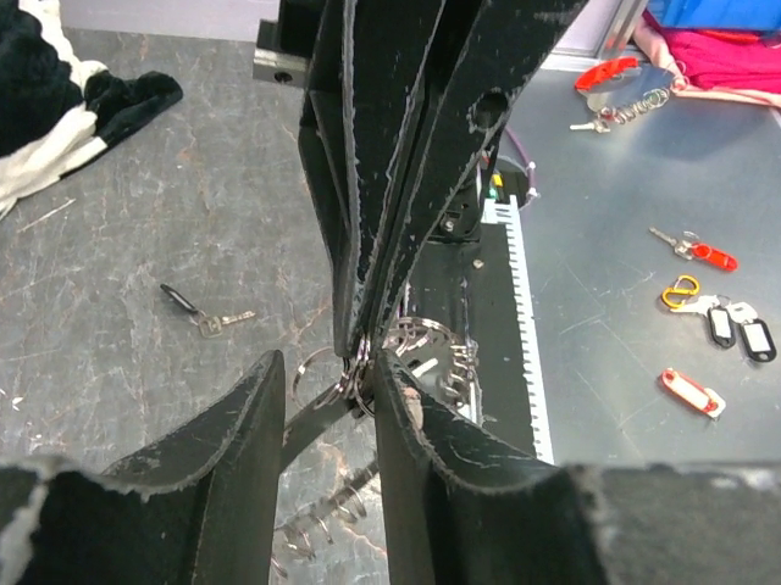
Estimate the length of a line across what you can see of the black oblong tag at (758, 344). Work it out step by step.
Actual size ≈ 4.0 cm
Edges: (750, 322), (765, 362)
Size in pixels = sqrt((765 - 750)^2 + (362 - 322)^2) = 43 px
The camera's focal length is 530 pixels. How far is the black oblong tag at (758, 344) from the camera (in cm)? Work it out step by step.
Depth = focal length * actual size / size in pixels = 530 * 4.0 / 43 = 49.3 cm
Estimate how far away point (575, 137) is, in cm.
67.9
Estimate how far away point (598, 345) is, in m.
0.503
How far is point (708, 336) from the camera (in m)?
0.513
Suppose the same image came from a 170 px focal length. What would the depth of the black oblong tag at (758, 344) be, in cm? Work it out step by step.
Depth = focal length * actual size / size in pixels = 170 * 4.0 / 43 = 15.8 cm
